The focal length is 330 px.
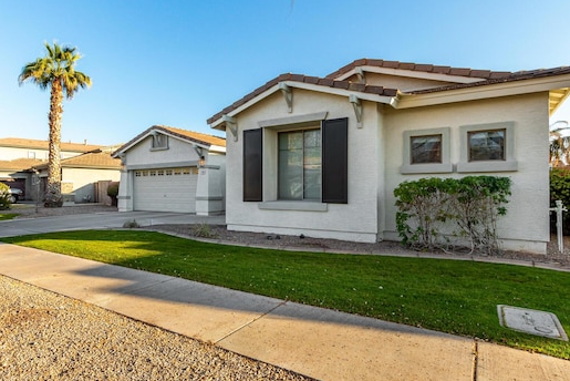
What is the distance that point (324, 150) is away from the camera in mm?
8952

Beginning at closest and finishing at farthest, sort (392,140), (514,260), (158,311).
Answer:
(158,311) < (514,260) < (392,140)

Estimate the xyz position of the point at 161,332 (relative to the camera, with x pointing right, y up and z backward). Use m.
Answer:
(-1.33, -1.52, -3.40)

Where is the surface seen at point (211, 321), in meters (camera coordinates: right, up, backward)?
(-0.84, -1.50, -3.71)

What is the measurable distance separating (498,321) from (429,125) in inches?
227

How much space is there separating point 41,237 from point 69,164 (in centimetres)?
1979

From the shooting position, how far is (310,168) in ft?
32.5

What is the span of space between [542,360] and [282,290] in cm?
285

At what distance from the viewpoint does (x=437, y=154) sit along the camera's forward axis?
8.52m

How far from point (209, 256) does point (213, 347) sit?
3.98 m

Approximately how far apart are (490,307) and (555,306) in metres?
0.81

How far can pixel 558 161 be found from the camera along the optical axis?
1219 inches

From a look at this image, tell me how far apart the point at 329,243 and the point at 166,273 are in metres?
4.31

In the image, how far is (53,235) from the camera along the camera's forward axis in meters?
9.66

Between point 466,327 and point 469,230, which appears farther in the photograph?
point 469,230

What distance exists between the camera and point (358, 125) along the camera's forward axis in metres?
8.54

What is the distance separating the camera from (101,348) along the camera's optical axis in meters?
3.03

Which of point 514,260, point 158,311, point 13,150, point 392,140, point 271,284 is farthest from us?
point 13,150

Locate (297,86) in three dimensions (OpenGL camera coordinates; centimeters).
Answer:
(30, 281, -914)

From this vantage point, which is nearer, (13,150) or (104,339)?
(104,339)

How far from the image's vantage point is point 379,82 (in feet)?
32.8

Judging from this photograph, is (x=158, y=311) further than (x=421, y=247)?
No

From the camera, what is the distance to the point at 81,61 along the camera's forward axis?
67.7ft
